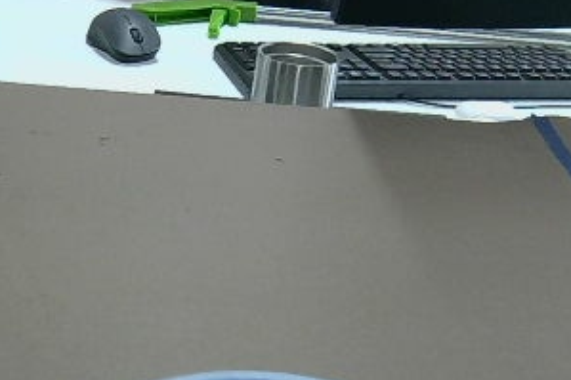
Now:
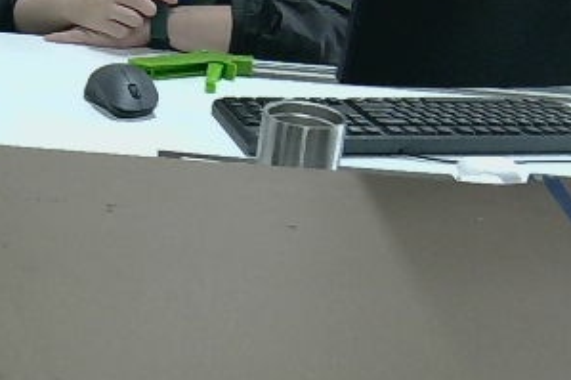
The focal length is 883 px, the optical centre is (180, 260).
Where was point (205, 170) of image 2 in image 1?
[199, 107]
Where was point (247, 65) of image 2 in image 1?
[251, 11]
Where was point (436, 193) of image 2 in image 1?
[424, 130]
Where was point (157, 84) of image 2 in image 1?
[160, 30]
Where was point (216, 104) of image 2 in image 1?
[218, 49]
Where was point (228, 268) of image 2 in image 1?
[214, 197]
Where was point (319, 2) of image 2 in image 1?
out of view
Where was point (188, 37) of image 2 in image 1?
out of view
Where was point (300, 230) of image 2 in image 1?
[288, 163]
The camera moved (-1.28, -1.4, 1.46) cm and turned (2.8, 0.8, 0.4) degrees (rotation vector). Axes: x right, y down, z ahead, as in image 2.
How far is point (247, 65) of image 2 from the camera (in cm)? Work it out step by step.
Match in image 1: (251, 11)
Lens distortion: small
Without the rotation = (251, 11) rotated by (-2.8, -0.8, -0.4) degrees = (236, 57)
Shift in x = 236 − 247 = -11 px
Pixels from centre = 236 − 180 = 56 px
Depth = (focal length × move right − pixels from centre × move ahead) ÷ shift = (883 × (-1.28) − 56 × 1.46) ÷ (-11) = (-1130.24 − 81.76) ÷ (-11) = -1212 ÷ (-11) = 110.2 cm
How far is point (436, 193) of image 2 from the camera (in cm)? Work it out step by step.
Match in image 1: (424, 130)
Lens distortion: small
Without the rotation = (424, 130) rotated by (-2.8, -0.8, -0.4) degrees = (409, 173)
Shift in x = 409 − 436 = -27 px
Pixels from centre = 409 − 180 = 229 px
Depth = (focal length × move right − pixels from centre × move ahead) ÷ shift = (883 × (-1.28) − 229 × 1.46) ÷ (-27) = (-1130.24 − 334.34) ÷ (-27) = -1464.58 ÷ (-27) = 54.2 cm
